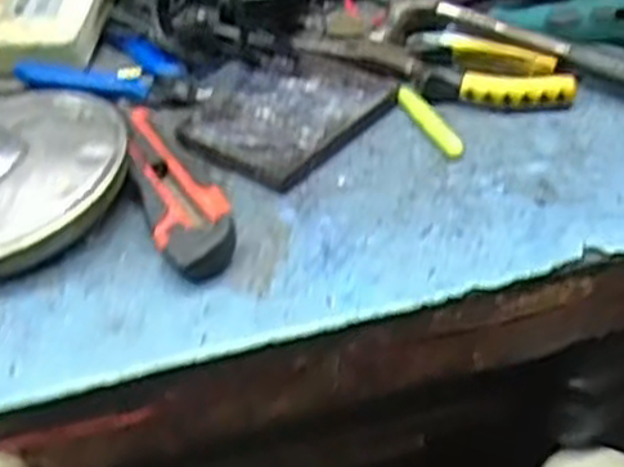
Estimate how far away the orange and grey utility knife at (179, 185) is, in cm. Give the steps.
Edge pixels: (139, 105), (200, 282)
True size across the line of sight ~ 9.7 cm
Size in pixels = sqrt((200 - 139)**2 + (282 - 105)**2) = 187 px
Focal length ~ 970 px
Depth = focal length * true size / size in pixels = 970 * 9.7 / 187 = 50.3 cm
